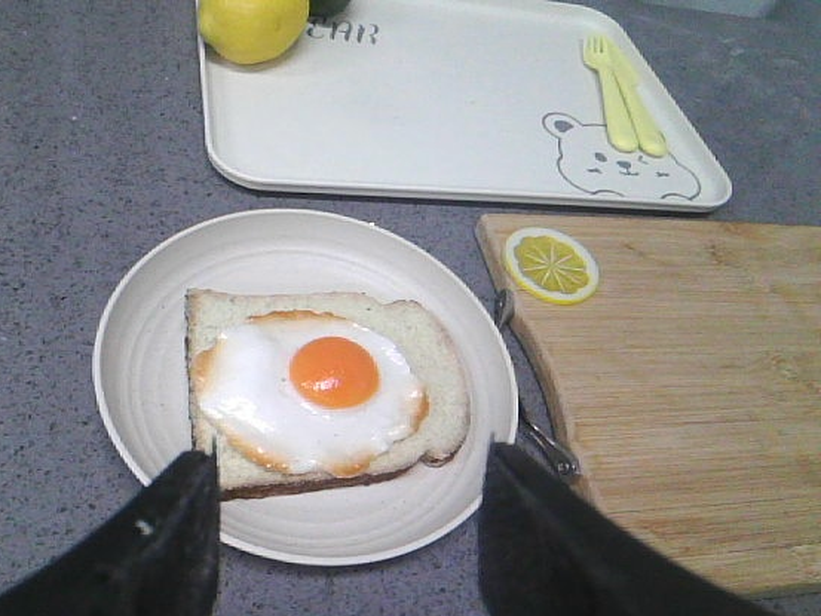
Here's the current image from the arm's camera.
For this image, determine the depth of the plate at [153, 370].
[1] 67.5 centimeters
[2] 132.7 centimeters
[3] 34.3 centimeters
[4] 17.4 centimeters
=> [3] 34.3 centimeters
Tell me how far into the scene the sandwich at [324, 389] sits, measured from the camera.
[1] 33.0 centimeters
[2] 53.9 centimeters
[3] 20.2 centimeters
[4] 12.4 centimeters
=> [1] 33.0 centimeters
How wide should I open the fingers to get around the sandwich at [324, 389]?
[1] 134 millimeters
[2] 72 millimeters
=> [1] 134 millimeters
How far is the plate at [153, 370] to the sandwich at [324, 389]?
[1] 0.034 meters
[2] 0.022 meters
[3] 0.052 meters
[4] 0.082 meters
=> [4] 0.082 meters
